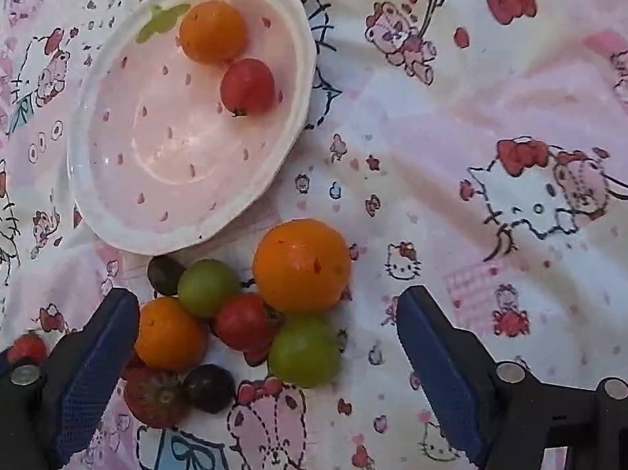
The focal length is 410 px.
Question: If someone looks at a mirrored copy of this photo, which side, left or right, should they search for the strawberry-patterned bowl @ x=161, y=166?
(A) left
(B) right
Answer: (B)

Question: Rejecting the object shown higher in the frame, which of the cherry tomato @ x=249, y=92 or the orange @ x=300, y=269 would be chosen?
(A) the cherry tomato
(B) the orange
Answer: (B)

